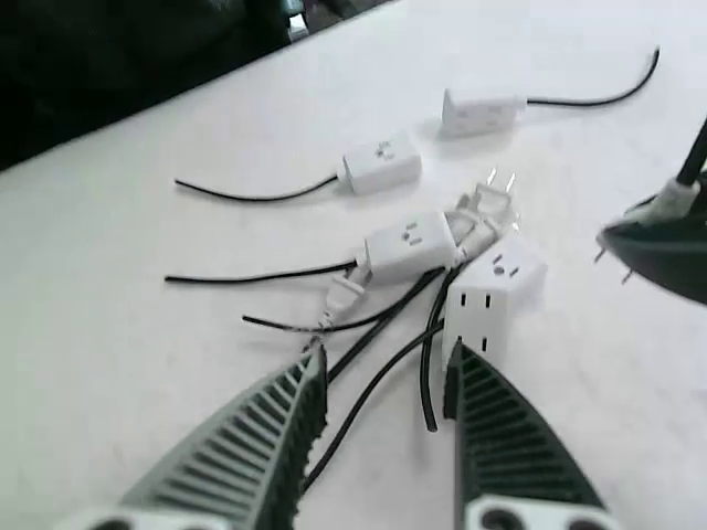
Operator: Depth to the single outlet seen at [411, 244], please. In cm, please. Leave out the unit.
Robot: 28.1
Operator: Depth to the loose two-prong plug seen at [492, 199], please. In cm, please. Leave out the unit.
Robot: 29.2
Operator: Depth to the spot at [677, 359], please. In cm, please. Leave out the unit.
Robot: 23.8
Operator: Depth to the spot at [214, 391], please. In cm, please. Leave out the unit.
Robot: 26.3
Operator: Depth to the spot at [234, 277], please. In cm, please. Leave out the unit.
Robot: 29.3
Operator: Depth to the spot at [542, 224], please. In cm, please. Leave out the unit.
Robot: 27.9
